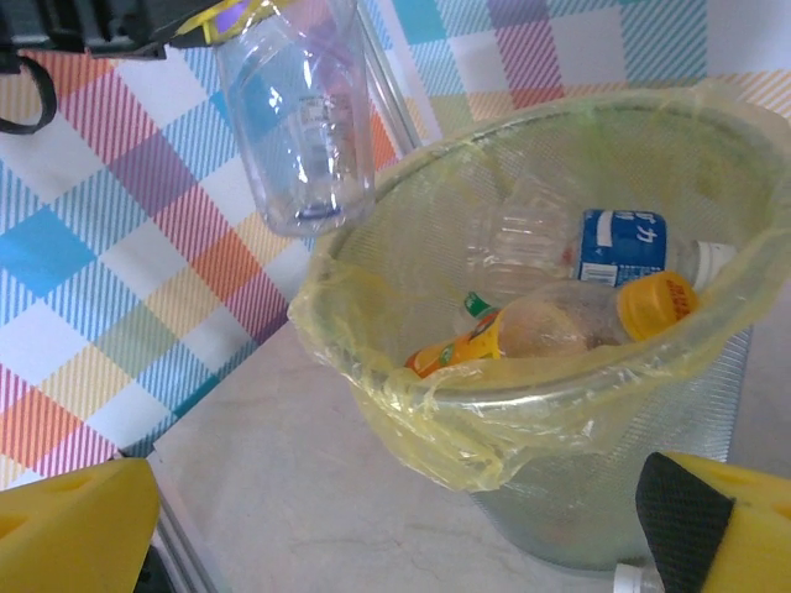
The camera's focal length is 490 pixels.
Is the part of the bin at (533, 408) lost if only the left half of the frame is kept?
yes
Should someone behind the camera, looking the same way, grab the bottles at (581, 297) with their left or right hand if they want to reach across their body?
left
